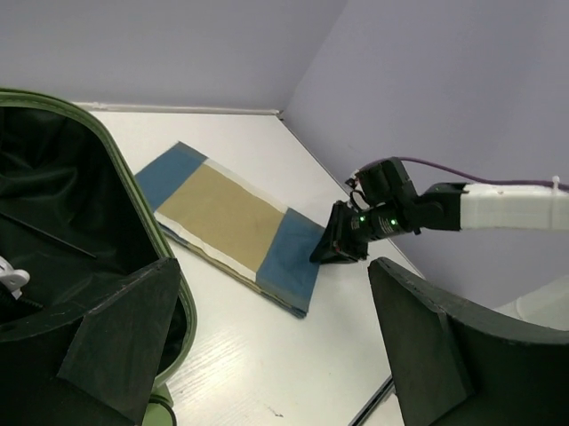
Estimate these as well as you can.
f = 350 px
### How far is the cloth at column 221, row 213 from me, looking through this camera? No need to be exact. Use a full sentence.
Seen from the camera, the cloth at column 221, row 213 lies at a depth of 65 centimeters.

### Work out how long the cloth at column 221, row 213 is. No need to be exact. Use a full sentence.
Based on the photo, the length of the cloth at column 221, row 213 is estimated at 37 centimeters.

